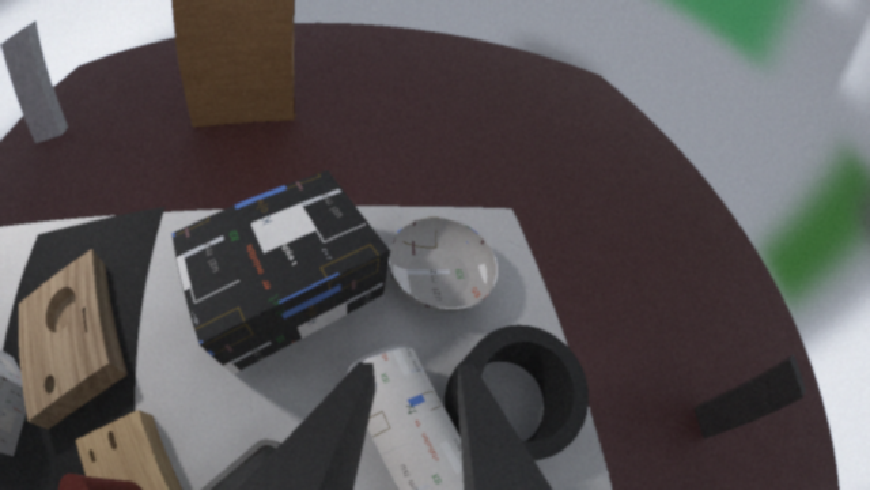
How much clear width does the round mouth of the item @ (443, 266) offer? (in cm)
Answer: approx. 9.9cm
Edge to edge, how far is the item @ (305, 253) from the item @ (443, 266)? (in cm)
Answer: approx. 0.7cm
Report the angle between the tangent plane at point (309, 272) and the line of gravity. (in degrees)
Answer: approx. 90 degrees
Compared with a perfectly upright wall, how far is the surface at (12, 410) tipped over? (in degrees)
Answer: approx. 0 degrees
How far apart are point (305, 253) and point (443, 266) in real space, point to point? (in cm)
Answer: approx. 14.2cm
